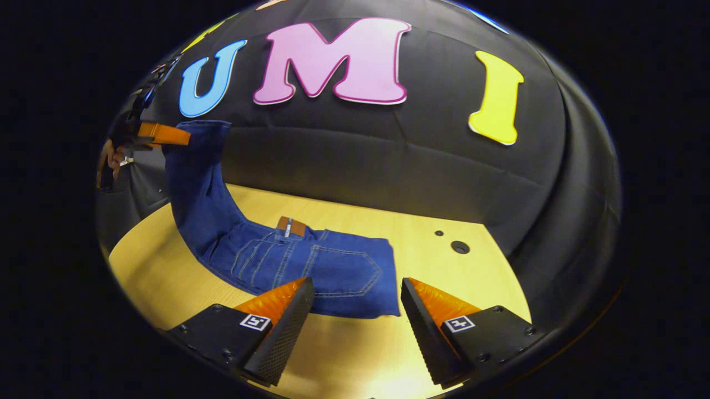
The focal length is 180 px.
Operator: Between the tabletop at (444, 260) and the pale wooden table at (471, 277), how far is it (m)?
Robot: 0.079 m
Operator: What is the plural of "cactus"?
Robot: Cacti or cactuses
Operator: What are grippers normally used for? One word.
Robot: Grasping
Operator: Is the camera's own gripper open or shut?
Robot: The gripper is open, with a gap between its two fingers.
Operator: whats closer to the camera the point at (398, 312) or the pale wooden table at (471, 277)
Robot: the point at (398, 312)
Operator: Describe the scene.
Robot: A pair of blue denim jeans lies on a pale wooden table, with one end held up by an orange-tipped gripper at the left. Two more gripper fingers reach in from the bottom of the view. Behind the table, large colourful letters are fixed to a black cloth backdrop.
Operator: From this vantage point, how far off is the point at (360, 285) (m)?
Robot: 0.246 m
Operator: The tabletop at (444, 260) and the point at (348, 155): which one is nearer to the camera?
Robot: the tabletop at (444, 260)
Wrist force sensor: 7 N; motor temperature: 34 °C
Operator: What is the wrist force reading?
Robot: 7 N
